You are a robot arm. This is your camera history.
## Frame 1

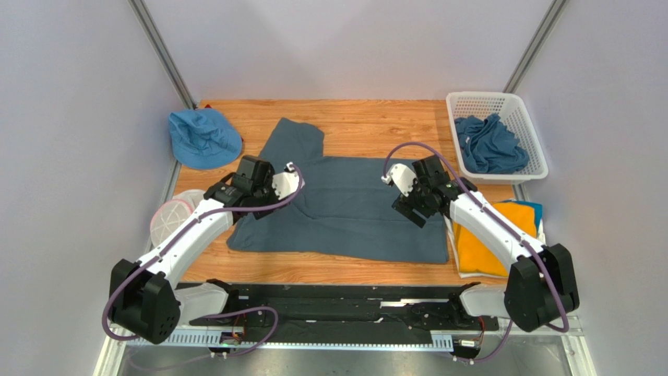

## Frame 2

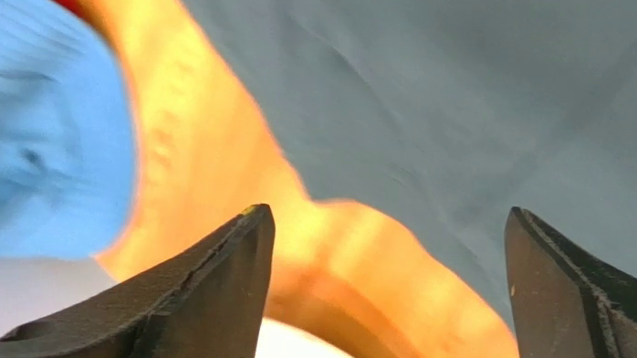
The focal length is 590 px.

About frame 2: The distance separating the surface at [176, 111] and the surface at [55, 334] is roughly 296 millimeters.
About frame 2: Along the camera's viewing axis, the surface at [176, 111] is 362 millimeters out.
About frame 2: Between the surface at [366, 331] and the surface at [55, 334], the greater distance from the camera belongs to the surface at [366, 331].
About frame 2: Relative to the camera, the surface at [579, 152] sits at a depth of 231 millimeters.
